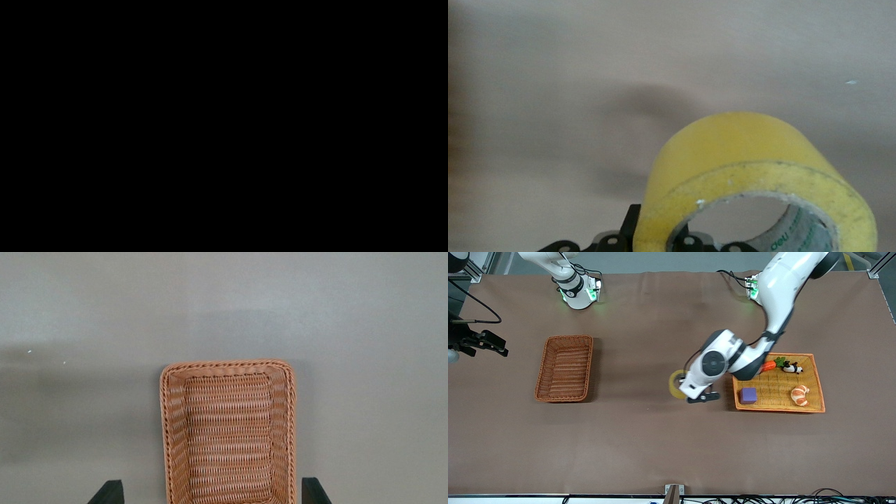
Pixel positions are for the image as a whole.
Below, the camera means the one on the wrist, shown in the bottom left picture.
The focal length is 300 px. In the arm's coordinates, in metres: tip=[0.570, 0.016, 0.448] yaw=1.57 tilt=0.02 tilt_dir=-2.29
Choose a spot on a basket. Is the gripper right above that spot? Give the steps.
Basket: pixel (176, 443)
Spot straight below the gripper: (229, 381)
Gap right in the image ≈ -0.102 m
Gap up in the image ≈ -0.115 m
Image right, in the arm's axes = (cos(yaw), sin(yaw)) = (cos(1.57), sin(1.57)) = (0.001, 1.000)
Image up, in the arm's axes = (-sin(yaw), cos(yaw)) = (-1.000, 0.001)
Move = gap right · image right + gap up · image up = -0.102 · (0.001, 1.000) + (-0.115) · (-1.000, 0.001) = (0.115, -0.102) m
New position = tip + move = (0.570, 0.016) + (0.115, -0.102) = (0.685, -0.086) m
Length of the move = √(0.115² + (-0.102)²) = 0.154 m
Lined up (within 0.02 m)? 0.154 ≥ 0.02, so no
